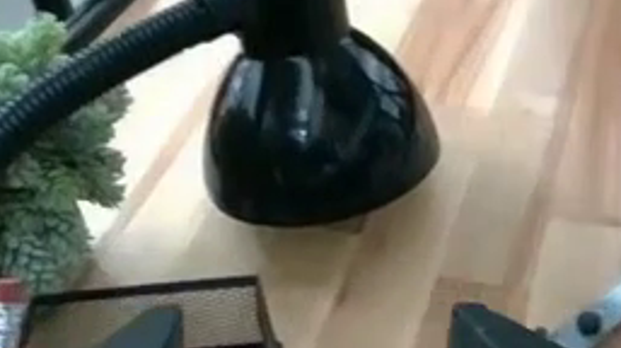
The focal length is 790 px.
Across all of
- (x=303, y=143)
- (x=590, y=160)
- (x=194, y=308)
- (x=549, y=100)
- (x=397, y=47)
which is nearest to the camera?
(x=194, y=308)

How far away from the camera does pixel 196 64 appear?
58.7 centimetres

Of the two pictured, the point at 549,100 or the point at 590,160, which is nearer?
the point at 590,160

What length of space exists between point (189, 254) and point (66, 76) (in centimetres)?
13.5

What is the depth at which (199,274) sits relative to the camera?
41.6 centimetres

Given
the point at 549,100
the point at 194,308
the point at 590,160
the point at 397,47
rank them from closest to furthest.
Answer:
the point at 194,308 → the point at 590,160 → the point at 549,100 → the point at 397,47

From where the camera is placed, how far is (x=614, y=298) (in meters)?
0.359

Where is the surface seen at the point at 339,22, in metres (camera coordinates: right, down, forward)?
(0.014, -0.074, 0.390)

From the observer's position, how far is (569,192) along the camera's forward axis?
0.424 metres

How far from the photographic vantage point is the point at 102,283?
1.377 ft

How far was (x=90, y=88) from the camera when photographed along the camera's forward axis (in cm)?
33.4

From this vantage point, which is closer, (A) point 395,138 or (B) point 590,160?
(A) point 395,138

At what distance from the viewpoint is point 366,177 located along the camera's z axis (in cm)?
39.1

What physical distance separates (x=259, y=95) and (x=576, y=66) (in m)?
0.230

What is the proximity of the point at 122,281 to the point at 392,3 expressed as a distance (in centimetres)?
31.6

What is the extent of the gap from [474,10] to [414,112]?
0.673 feet

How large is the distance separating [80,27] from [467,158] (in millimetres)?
334

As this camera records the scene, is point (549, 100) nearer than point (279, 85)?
No

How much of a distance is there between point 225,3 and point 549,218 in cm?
19.7

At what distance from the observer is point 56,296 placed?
34.9 cm

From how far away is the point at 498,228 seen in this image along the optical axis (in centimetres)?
41.0

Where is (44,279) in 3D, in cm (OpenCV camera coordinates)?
(-12.1, 4.8, 34.7)

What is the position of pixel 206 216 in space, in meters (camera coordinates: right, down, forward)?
(-0.061, 0.025, 0.450)
